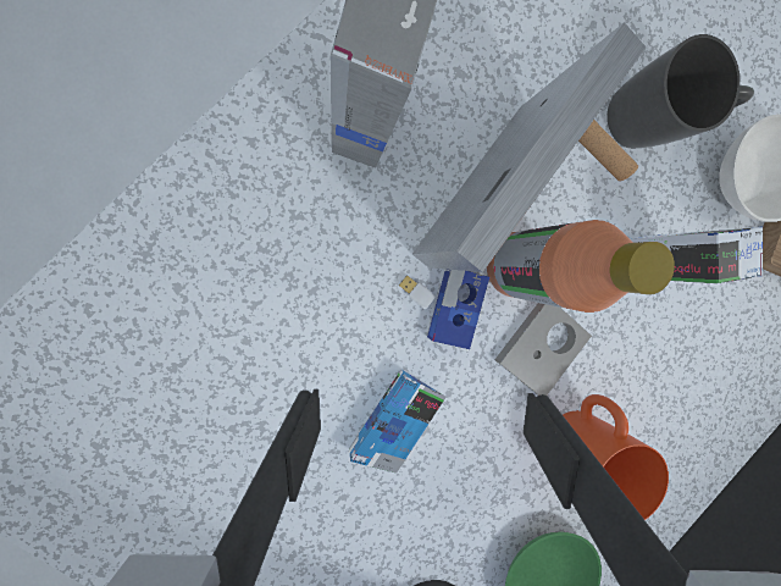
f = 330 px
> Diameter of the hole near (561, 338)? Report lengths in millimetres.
~32 mm.
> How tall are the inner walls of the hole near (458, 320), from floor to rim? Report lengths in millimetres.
~10 mm.
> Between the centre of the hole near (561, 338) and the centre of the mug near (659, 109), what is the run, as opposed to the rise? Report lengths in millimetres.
~232 mm.
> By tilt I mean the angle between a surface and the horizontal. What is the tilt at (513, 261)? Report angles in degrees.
~90 degrees.
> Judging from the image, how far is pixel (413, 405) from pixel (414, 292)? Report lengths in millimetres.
~105 mm.
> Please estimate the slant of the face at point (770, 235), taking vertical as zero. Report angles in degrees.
~0 degrees.
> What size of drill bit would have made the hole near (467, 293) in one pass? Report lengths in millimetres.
~19 mm.
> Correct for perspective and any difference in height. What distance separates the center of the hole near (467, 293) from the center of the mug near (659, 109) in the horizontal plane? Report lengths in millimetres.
~248 mm.
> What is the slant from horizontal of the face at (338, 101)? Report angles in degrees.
~90 degrees.
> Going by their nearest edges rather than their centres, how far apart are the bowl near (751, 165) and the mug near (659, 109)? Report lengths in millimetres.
~31 mm.
